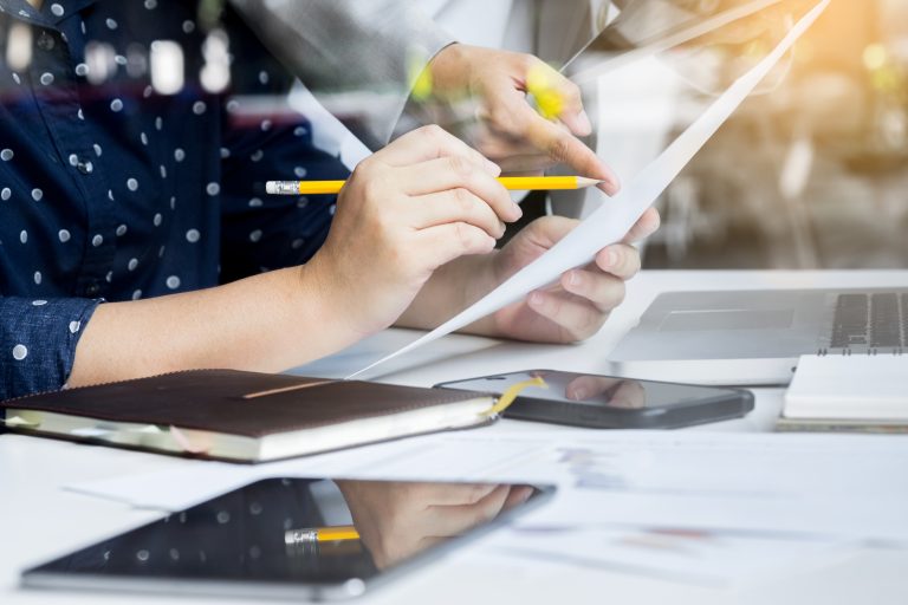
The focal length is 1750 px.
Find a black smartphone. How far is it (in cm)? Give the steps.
Pixel: (613, 401)
Edge pixels: (438, 386), (752, 408)
Size in the image = √((752 - 438)² + (408 - 386)²) = 315 px
Real size ≈ 15.7 cm
Depth = focal length × real size / size in the image = 1750 × 15.7 / 315 = 87.2 cm
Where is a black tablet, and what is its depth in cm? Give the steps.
Pixel: (292, 539)
Edge pixels: (23, 578), (551, 489)
Size in the image = √((551 - 23)² + (578 - 489)²) = 535 px
Real size ≈ 20.4 cm
Depth = focal length × real size / size in the image = 1750 × 20.4 / 535 = 66.7 cm
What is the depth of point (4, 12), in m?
1.150
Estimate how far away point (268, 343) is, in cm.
103.2
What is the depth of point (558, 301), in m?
1.139
